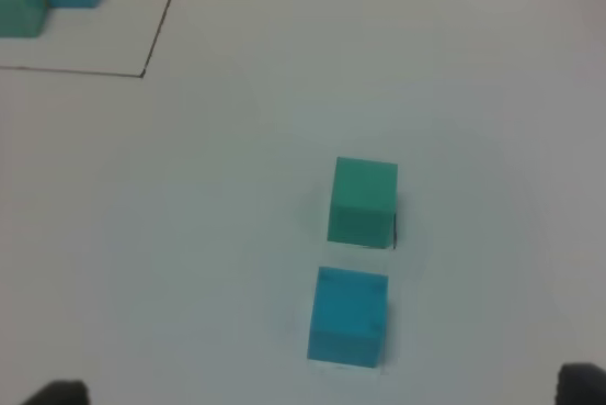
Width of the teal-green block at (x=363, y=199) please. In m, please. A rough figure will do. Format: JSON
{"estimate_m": 0.04}

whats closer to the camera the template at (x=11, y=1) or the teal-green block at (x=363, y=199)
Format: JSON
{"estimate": "teal-green block"}

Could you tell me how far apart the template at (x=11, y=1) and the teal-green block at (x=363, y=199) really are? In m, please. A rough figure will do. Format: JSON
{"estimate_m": 0.31}

